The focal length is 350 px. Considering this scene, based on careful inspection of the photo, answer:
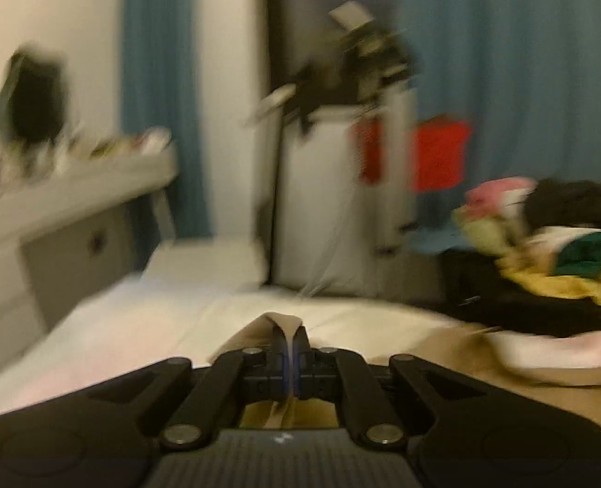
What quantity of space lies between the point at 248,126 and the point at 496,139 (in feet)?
3.60

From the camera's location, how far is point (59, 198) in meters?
0.97

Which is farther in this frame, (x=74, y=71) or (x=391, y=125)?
(x=74, y=71)

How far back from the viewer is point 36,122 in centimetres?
107.3

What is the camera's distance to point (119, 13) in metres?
1.34

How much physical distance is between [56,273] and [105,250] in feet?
1.11

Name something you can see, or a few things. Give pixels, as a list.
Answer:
- tan garment (442, 359)

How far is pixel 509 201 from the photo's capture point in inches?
34.96

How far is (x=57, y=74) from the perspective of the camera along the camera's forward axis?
1107 mm

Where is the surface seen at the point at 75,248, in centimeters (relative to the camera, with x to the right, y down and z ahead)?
(-108.4, 1.8, 141.3)

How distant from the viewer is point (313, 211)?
61.51 inches

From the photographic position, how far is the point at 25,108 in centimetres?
100.3

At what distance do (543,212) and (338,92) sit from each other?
3.364 feet

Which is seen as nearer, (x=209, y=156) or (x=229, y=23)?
(x=229, y=23)

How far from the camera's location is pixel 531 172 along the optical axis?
3.646 ft

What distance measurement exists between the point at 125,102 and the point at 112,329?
1.62m

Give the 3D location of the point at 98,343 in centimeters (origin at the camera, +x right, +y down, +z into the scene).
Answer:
(-22.1, 10.9, 32.0)

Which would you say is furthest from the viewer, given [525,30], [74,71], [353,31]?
[74,71]
